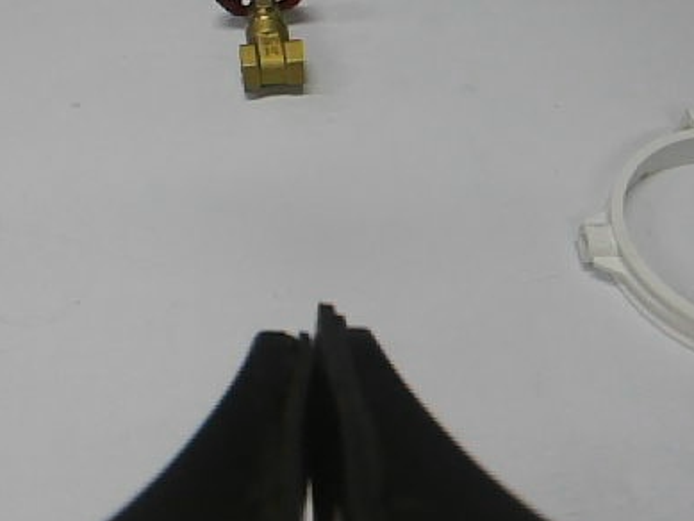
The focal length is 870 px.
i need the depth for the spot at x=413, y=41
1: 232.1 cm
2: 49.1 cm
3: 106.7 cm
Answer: 2
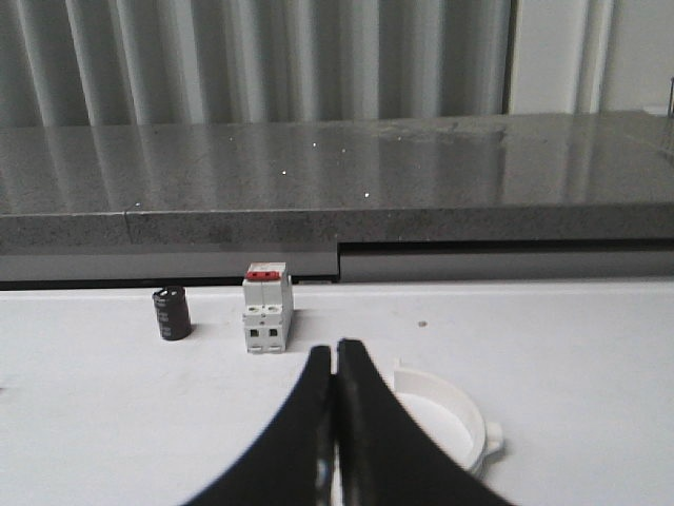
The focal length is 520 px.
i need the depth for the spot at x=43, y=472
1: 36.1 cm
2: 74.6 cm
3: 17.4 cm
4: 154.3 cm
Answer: 1
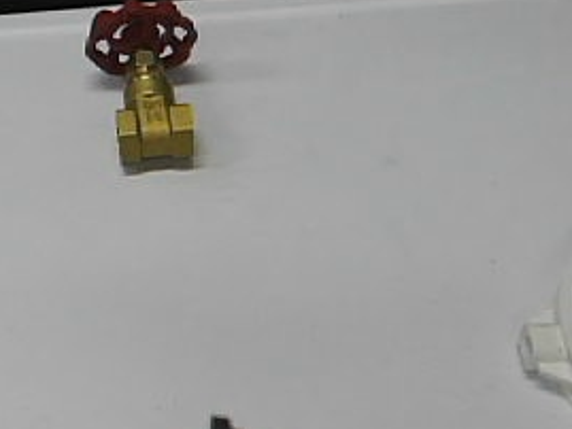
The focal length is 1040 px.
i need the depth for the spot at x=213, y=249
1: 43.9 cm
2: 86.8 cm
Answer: 1
